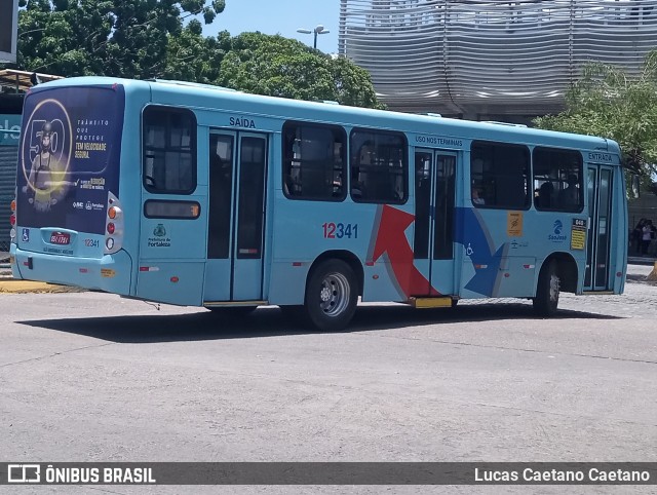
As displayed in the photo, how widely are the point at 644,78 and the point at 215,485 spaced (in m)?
30.1

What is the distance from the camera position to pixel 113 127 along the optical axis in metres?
12.4

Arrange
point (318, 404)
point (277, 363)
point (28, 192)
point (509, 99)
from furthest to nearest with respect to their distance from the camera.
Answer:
point (509, 99)
point (28, 192)
point (277, 363)
point (318, 404)

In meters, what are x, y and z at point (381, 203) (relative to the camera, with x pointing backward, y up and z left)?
(-15.23, 0.61, -0.74)

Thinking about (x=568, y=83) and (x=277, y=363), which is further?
(x=568, y=83)

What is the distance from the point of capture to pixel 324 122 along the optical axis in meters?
14.4

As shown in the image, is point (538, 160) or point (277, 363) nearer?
point (277, 363)

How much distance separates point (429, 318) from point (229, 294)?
15.7 ft

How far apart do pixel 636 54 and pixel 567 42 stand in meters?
3.12

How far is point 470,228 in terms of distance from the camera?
54.0ft

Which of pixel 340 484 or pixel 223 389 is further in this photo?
pixel 223 389

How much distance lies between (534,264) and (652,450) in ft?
31.9

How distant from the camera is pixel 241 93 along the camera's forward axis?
13.7 meters

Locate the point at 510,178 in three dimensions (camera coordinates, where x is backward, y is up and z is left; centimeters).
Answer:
(-1714, 109, -287)

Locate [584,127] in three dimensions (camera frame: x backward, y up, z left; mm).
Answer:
(-31906, 3500, -7497)

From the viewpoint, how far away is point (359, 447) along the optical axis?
307 inches

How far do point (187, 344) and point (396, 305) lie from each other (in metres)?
7.47

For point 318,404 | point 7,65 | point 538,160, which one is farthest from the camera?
point 7,65

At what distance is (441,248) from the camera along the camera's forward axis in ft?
53.1

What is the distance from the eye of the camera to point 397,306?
19328mm

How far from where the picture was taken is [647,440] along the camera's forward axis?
847 cm

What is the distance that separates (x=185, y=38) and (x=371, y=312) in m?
26.4

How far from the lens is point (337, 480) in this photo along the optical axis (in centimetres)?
695
